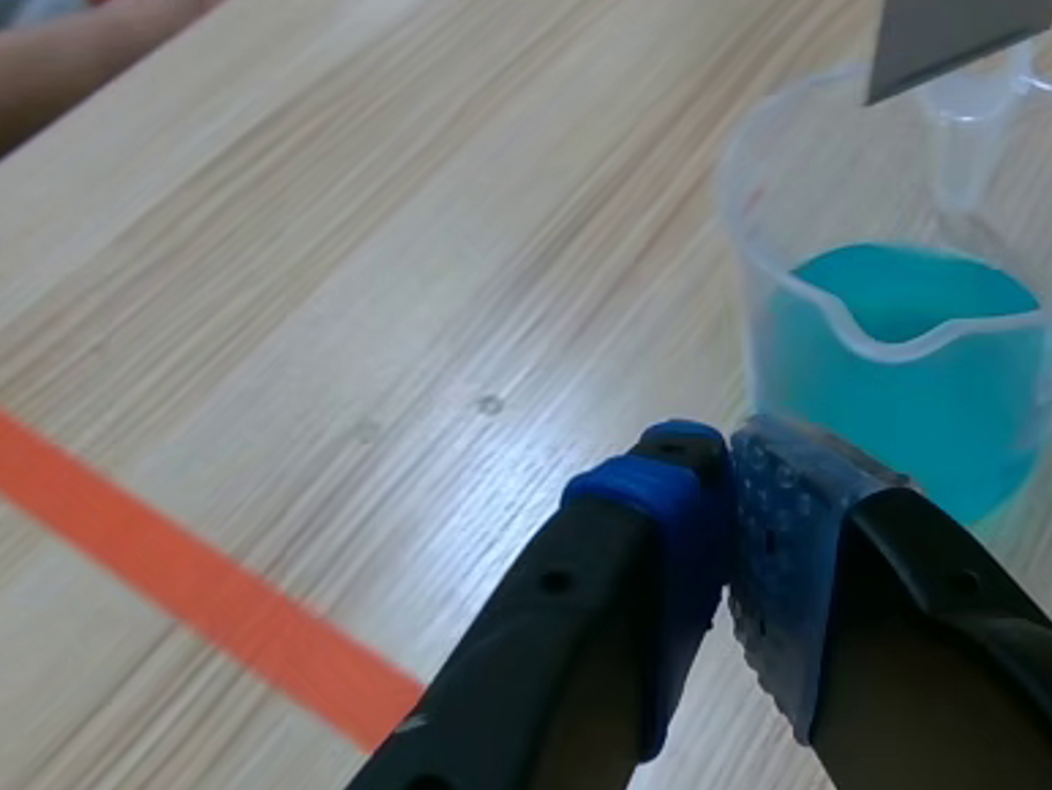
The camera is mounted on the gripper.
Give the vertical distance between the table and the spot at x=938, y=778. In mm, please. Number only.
165
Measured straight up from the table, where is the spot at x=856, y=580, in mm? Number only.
168
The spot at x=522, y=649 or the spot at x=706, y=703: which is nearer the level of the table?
spot at x=706, y=703
